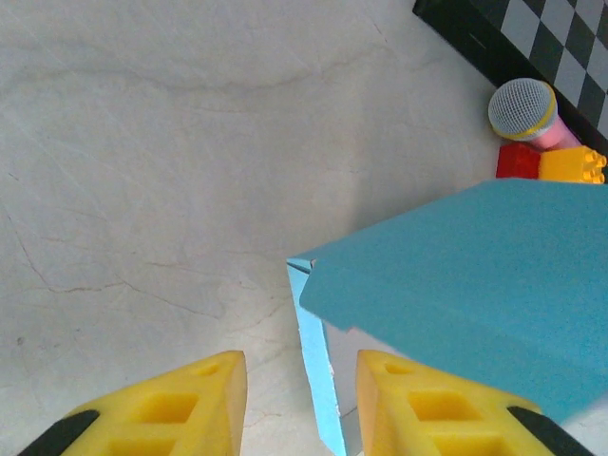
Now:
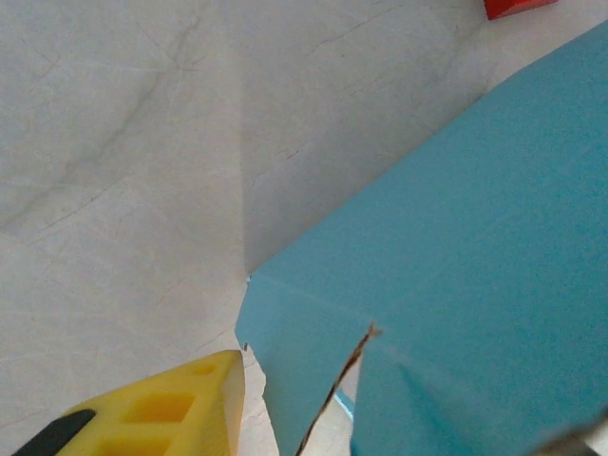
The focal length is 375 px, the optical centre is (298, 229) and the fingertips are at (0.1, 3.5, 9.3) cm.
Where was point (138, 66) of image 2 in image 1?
[302, 61]
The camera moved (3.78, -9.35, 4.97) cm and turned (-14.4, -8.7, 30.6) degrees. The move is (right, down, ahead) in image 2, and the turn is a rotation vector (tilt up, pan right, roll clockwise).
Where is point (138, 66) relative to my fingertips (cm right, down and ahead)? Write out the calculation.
In image 1: (302, 61)
Lens distortion: small
With the camera's turn undone = (302, 61) rotated by (14.4, 8.7, -30.6) degrees = (235, -53)
Parallax in y = -53 − 66 = -119 px
Pixels from centre = -53 − 229 = -282 px
Depth = (focal length × move down − pixels from centre × move ahead) ÷ parallax = (375 × (-9.35) − (-282) × 4.97) ÷ (-119) = (-3506.25 − (-1401.54)) ÷ (-119) = -2104.71 ÷ (-119) = 17.7 cm
Right of the camera ≈ -7.7 cm
Down from the camera ≈ -7.8 cm
From the fingertips = (right, down, depth) − fingertips = (-7.7, -7.8, 17.7) − (0.1, 3.5, 9.3) = (-7.8, -11.3, 8.4) cm
Between the fingers? no
